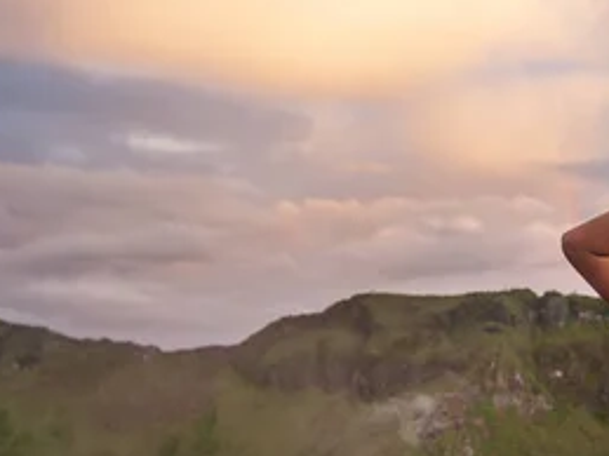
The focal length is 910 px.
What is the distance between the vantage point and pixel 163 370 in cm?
2197

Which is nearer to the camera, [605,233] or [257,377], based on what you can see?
[605,233]

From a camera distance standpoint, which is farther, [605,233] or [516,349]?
[516,349]

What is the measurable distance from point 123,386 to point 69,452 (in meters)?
1.83

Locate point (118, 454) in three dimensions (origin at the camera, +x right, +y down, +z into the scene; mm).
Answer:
(-4101, 5126, 21288)

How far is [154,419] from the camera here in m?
21.4

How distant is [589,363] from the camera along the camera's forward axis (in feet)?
70.6

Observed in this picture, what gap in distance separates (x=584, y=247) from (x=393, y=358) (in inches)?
770

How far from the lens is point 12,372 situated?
21.5m

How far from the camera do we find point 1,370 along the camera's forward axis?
21335 mm

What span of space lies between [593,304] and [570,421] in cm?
316

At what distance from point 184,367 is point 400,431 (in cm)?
524

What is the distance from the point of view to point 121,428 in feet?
69.7

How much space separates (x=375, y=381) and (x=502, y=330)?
3.34m

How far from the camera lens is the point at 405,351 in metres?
21.5

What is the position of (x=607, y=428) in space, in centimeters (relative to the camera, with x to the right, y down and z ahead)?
(710, 474, 2050)

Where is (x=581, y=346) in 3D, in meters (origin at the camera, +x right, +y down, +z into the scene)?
(6.84, 2.94, 21.80)

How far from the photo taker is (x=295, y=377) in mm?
21443

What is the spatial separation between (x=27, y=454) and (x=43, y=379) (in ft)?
5.50

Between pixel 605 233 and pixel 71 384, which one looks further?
pixel 71 384

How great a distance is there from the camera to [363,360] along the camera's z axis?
21472mm
